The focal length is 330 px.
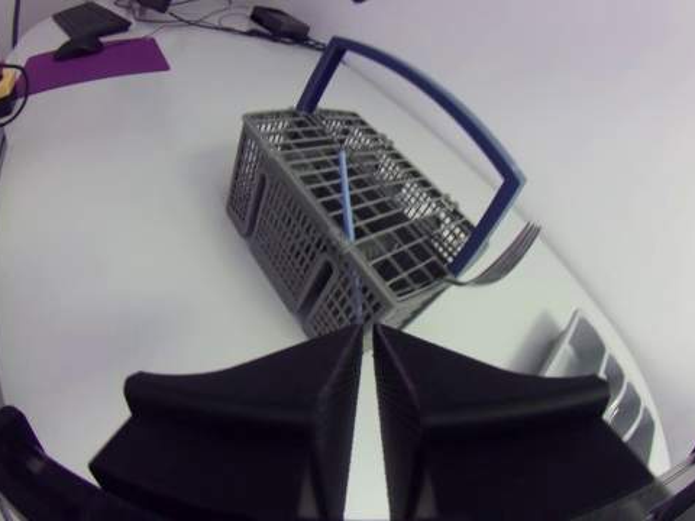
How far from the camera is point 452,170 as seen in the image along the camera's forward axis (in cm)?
66.3

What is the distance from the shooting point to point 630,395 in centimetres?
35.2

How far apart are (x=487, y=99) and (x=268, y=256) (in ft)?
2.076

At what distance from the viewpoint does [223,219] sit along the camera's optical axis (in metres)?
0.342

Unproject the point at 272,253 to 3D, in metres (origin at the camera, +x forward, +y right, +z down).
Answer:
(0.293, -0.068, -0.006)

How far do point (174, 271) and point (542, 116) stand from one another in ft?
2.352

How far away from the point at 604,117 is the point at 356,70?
2.294 ft

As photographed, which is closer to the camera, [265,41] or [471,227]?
[471,227]

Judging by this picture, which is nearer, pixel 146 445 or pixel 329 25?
pixel 146 445

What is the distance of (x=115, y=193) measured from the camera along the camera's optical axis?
0.978 feet

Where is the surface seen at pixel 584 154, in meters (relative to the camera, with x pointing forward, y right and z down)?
(0.526, 0.487, -0.217)

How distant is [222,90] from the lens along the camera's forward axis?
20.42 inches

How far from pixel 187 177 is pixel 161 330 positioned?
0.655 ft

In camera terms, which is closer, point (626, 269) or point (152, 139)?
point (152, 139)

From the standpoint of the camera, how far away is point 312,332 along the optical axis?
0.938 feet

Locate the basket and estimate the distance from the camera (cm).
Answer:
(355, 217), 23.2 cm

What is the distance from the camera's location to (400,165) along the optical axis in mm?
317

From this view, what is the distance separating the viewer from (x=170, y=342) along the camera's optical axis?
9.41 inches
